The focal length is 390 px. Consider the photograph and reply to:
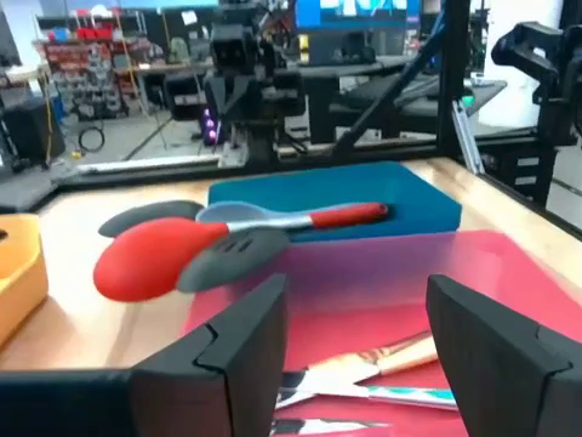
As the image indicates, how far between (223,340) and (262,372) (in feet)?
0.05

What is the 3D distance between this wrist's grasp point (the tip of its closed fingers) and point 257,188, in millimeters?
369

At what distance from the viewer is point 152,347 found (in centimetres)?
28.4

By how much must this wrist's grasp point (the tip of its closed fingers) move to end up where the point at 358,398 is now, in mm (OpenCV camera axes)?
(21, 88, 123)

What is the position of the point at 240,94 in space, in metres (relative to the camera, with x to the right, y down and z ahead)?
(-0.061, -0.153, 0.490)

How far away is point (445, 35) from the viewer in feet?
2.17

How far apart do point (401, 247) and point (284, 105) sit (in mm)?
271

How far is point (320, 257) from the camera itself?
1.084 feet

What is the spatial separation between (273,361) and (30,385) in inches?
2.21

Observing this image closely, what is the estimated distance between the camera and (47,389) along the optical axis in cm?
3.7

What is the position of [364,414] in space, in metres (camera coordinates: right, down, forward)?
(0.042, 0.111, 0.218)

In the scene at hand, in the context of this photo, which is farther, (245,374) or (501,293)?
(501,293)

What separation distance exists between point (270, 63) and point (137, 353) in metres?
0.37

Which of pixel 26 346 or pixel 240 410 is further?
pixel 26 346

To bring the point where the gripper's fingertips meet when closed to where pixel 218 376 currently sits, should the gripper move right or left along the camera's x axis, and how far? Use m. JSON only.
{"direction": "left", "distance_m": 0.030}

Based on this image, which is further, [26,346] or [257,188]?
[257,188]

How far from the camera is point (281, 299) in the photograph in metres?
0.09

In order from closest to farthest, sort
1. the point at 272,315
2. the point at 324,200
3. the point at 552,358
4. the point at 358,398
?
the point at 552,358
the point at 272,315
the point at 358,398
the point at 324,200

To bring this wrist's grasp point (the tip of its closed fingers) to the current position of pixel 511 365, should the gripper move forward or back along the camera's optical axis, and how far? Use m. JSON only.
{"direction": "back", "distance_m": 0.044}

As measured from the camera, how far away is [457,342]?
3.32 inches

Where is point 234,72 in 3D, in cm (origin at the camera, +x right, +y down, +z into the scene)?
(-6.8, -17.8, 48.7)

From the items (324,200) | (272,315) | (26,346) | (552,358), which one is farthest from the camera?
(324,200)

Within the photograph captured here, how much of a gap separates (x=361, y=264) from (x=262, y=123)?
0.27 m

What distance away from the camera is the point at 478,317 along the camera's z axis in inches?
2.97

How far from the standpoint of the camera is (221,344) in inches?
2.65

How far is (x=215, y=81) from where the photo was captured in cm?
48.4
